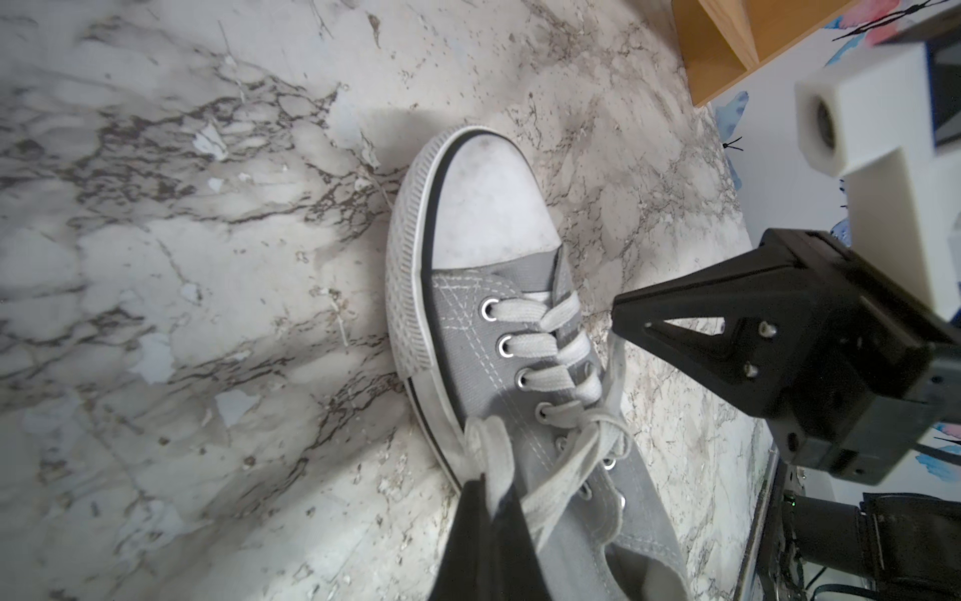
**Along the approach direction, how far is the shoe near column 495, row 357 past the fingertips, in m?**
~0.045 m

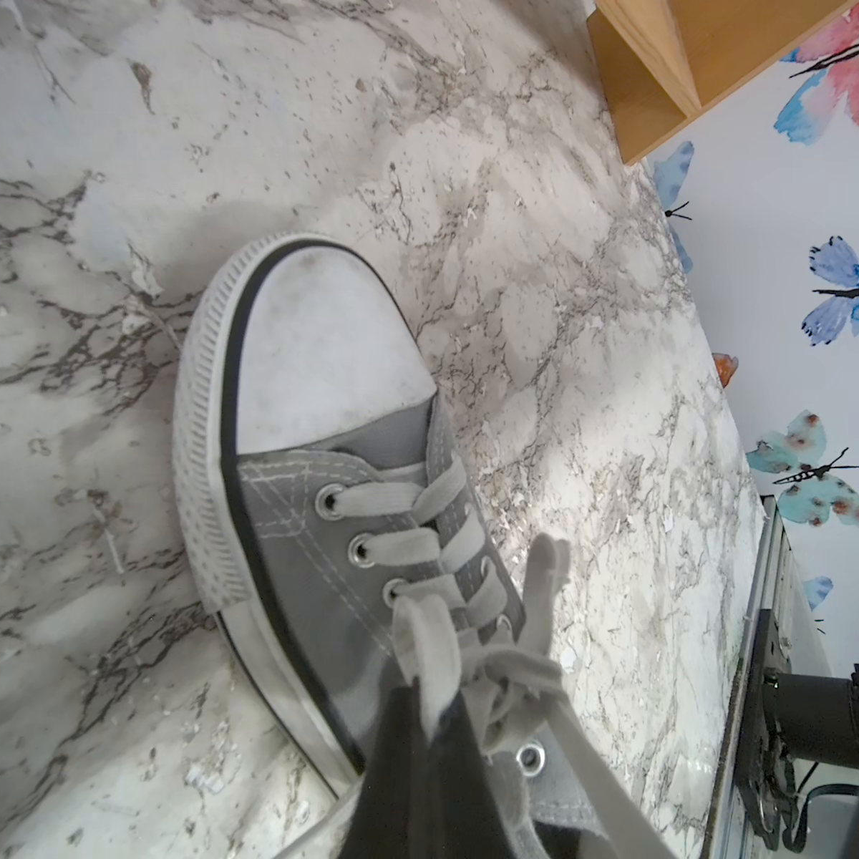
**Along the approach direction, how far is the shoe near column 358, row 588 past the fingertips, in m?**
~0.039 m

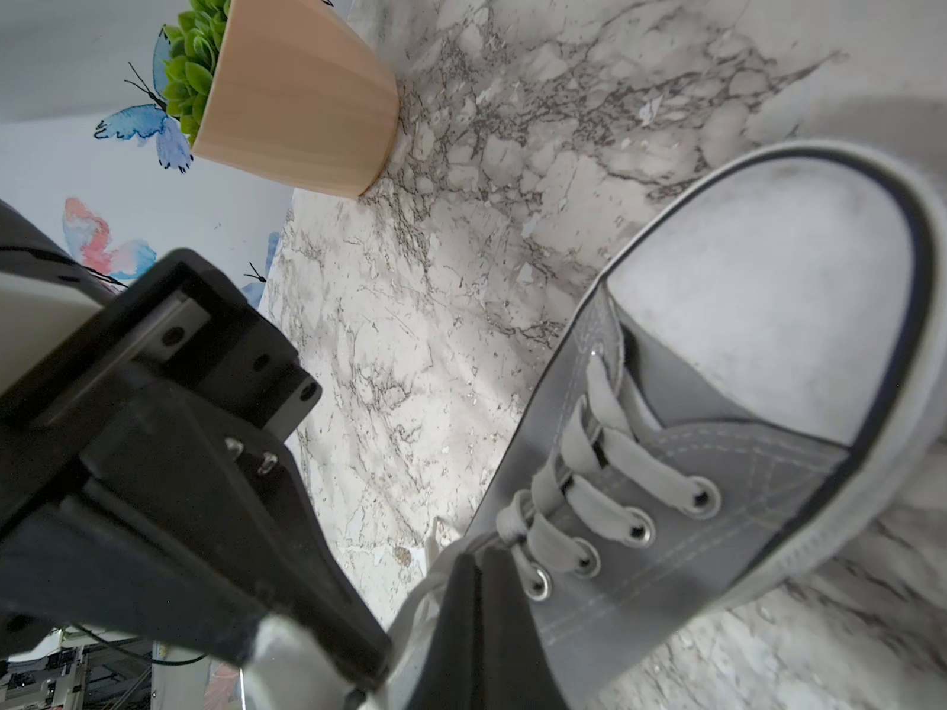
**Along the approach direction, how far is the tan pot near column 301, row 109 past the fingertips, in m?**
~0.248 m

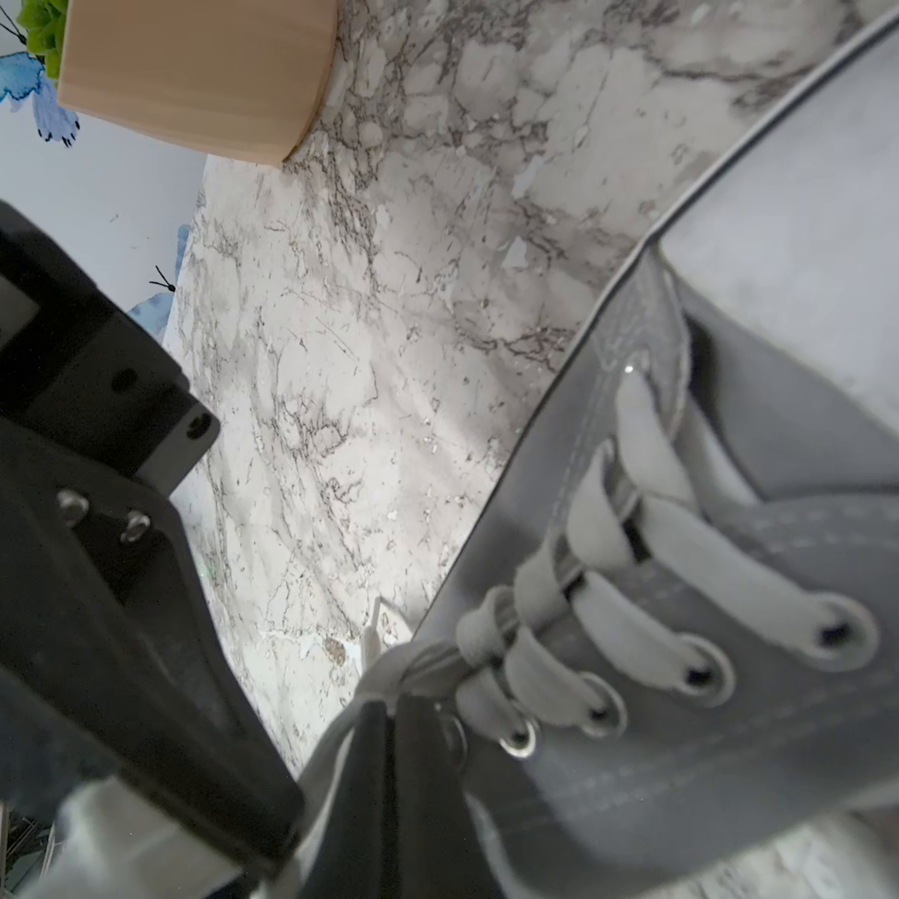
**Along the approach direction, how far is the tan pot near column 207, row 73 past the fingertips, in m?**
~0.243 m

